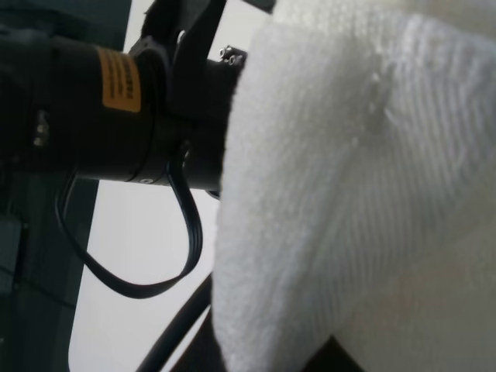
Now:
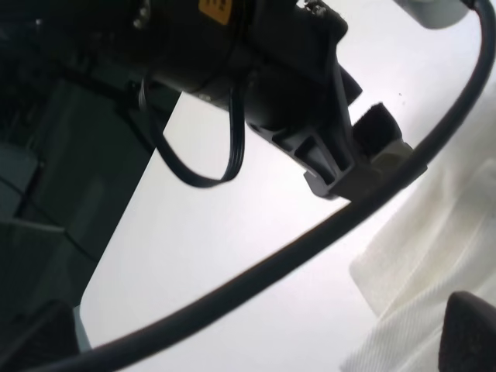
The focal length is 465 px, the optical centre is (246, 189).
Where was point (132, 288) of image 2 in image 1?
[102, 337]
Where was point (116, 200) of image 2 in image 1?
hidden
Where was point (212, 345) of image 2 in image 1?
out of view
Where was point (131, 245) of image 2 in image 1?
[94, 293]
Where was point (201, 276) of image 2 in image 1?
[162, 309]
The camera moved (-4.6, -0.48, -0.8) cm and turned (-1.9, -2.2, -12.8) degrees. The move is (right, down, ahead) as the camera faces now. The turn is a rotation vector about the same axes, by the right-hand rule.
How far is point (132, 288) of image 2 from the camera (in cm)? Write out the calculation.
Match in image 1: (102, 337)
Lens distortion: small
With the camera's turn undone = (102, 337) rotated by (1.9, 2.2, 12.8) degrees = (96, 286)
Parallax in x = 96 - 132 = -36 px
Pixels from centre = 96 - 246 = -150 px
Depth = (focal length * move right - pixels from centre * move ahead) / parallax = (465 * (-4.6) - (-150) * (-0.8)) / (-36) = (-2139 - 120) / (-36) = -2259 / (-36) = 62.8 cm
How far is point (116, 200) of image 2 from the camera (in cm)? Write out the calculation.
Match in image 1: hidden, so can't triangulate
Depth by eye ≈ 215.0 cm
